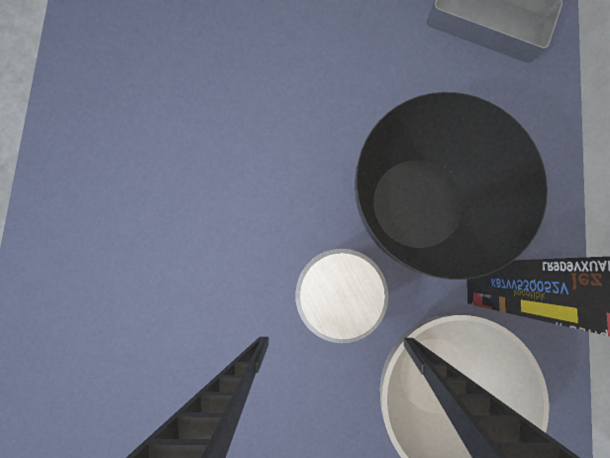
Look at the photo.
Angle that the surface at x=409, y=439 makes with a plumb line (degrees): 24
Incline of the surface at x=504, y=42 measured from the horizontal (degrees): 90
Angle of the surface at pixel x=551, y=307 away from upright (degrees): 0
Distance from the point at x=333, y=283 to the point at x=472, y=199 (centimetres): 21.6
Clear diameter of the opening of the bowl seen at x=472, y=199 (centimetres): 17.3
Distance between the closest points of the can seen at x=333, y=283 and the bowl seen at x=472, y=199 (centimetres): 1.8
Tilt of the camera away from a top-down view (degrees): 8
